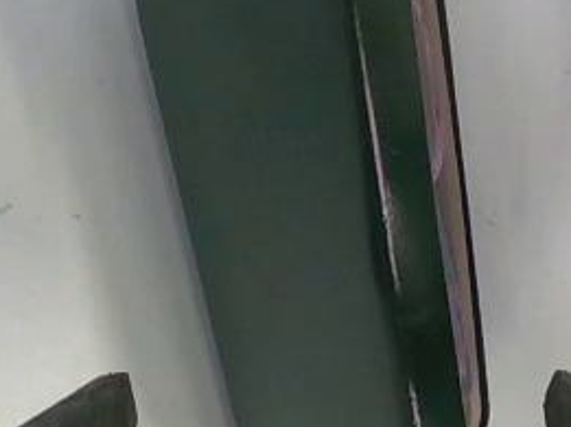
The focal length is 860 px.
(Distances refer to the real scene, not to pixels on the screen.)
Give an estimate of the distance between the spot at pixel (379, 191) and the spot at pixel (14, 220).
~3.7 in.

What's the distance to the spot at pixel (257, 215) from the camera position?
~6.7 in.

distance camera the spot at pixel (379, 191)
~5.5 in.

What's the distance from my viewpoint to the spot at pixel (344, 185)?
~5.6 in.

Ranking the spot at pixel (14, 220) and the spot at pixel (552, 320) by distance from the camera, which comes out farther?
The spot at pixel (552, 320).

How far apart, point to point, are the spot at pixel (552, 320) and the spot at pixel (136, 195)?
~6.1 in.

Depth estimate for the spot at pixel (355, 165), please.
~5.5 in.

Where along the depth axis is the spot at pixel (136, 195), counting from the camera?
~8.1 in.

